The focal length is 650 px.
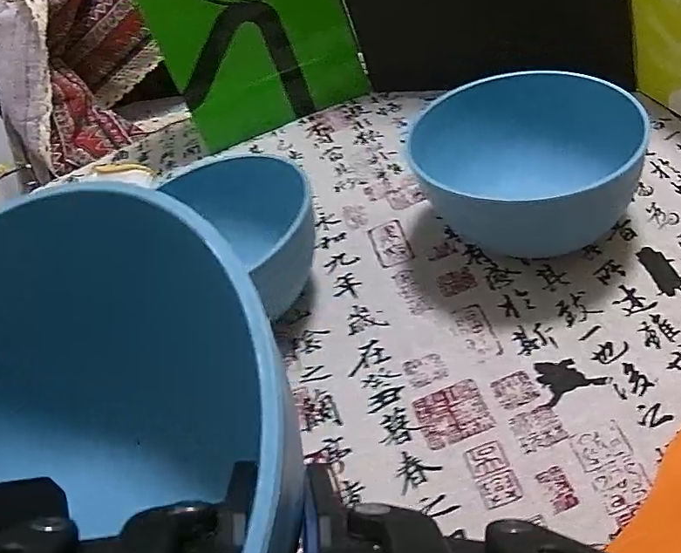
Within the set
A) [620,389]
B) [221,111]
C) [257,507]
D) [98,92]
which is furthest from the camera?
[98,92]

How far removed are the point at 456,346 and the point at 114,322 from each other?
9.05 inches

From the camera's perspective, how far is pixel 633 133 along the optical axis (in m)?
0.37

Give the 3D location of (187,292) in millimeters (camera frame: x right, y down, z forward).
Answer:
(-39, 4, 162)

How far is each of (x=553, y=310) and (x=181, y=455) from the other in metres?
0.25

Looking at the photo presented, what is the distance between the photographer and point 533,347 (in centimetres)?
34.8

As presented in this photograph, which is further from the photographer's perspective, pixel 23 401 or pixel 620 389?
pixel 620 389

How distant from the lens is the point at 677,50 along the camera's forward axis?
1.412 ft

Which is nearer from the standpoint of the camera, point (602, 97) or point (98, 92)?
point (602, 97)

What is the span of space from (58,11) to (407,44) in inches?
27.69

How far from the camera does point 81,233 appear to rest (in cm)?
16.5

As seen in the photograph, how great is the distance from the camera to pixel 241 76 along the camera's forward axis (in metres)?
0.60

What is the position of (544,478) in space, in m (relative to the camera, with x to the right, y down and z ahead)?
(0.098, 0.093, 0.286)

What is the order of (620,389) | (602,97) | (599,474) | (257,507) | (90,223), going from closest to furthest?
(257,507) < (90,223) < (599,474) < (620,389) < (602,97)

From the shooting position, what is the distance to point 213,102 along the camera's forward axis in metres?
0.61

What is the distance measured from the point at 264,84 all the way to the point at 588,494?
48.4 centimetres

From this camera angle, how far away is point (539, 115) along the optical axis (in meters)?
0.44

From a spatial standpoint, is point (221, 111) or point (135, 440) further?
point (221, 111)

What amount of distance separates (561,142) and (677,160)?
0.09 meters

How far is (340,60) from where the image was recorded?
2.033 ft

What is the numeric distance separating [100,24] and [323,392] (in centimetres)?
95.4

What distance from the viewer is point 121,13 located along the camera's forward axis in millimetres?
1044

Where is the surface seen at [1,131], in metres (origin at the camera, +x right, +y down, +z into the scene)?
(-1.025, -0.464, 1.762)
